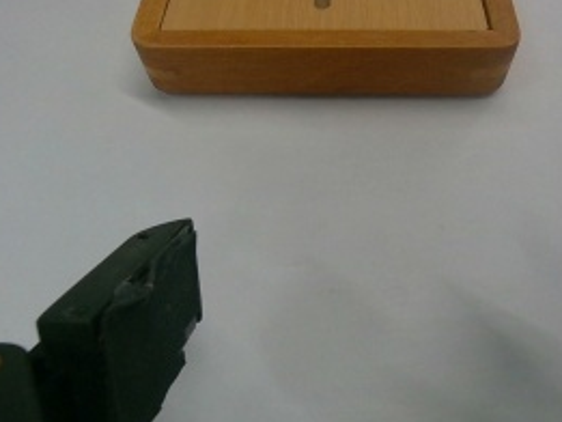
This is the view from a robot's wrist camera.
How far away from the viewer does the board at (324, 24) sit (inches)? About 5.7 in.
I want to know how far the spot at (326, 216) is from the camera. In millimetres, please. About 136 mm.
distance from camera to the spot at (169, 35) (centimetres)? About 14.9 cm.
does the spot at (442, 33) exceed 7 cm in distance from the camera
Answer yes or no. Yes.
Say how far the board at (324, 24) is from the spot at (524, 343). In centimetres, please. About 10.9 cm.
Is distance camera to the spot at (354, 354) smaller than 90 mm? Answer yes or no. No.
